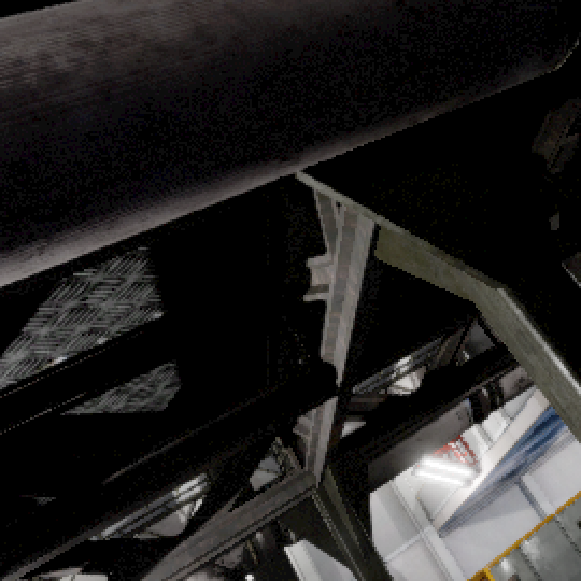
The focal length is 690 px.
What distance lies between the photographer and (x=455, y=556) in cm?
2412

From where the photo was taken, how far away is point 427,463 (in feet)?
62.2

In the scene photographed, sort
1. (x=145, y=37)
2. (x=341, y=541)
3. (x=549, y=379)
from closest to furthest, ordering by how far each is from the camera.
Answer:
(x=145, y=37), (x=549, y=379), (x=341, y=541)

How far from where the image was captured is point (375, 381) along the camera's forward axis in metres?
26.0

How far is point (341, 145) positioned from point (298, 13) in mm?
324

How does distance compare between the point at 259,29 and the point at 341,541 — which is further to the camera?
the point at 341,541

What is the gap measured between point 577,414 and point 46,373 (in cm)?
279

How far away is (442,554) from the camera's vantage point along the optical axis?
23.9m

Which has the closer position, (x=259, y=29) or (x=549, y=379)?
(x=259, y=29)

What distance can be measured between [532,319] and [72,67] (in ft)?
3.74

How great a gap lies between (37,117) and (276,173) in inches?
19.7

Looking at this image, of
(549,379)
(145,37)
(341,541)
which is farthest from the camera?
(341,541)

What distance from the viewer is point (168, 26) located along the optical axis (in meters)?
1.33

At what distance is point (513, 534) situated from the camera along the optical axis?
2438 centimetres

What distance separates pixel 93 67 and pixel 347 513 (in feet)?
13.8

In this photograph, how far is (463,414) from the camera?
19.3ft

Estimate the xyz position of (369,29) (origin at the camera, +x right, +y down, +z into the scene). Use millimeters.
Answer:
(172, -570, 1422)

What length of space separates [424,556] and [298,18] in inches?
985

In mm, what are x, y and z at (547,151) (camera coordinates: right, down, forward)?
(1753, -942, 4366)

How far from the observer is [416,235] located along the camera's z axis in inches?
68.2

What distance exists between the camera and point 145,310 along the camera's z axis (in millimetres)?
3737

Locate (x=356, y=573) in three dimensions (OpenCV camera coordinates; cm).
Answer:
(51, 190, 510)
